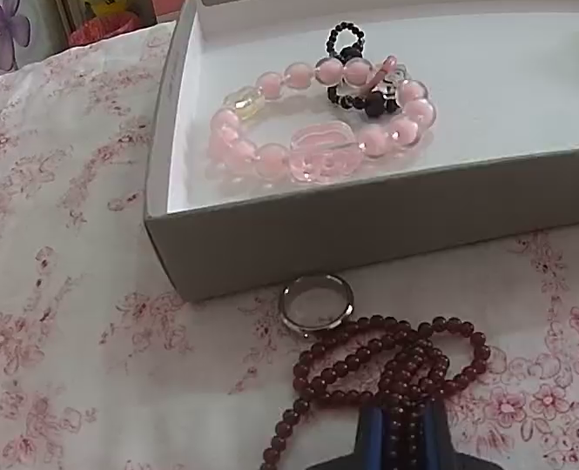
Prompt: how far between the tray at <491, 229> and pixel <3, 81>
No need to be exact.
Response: ~35 cm

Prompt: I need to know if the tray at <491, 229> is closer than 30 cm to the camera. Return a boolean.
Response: true

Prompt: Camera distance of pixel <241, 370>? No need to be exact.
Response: About 14 cm.

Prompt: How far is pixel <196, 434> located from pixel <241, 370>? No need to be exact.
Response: roughly 2 cm

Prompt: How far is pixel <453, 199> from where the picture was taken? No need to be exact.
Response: Around 14 cm.

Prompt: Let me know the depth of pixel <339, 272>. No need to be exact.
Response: Roughly 16 cm.

